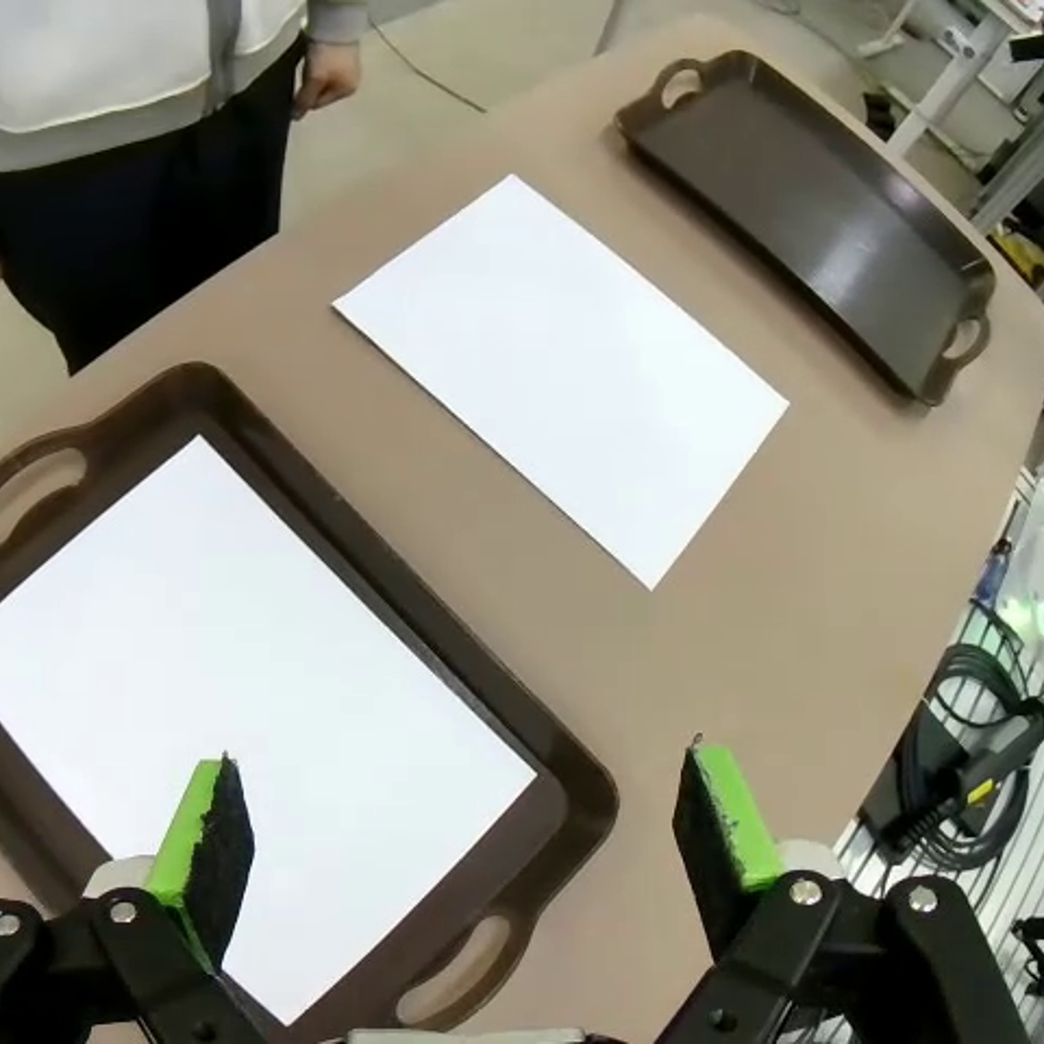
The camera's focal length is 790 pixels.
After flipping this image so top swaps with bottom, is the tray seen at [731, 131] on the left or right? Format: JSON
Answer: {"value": "right"}
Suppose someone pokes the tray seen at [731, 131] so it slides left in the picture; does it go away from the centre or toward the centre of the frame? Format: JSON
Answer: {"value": "toward the centre"}
